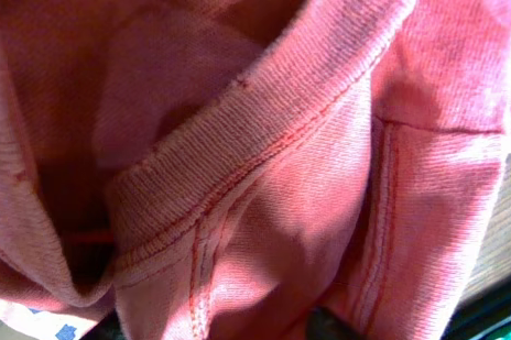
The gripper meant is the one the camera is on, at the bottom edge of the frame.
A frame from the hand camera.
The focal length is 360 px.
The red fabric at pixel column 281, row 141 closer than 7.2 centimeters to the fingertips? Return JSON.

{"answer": true}

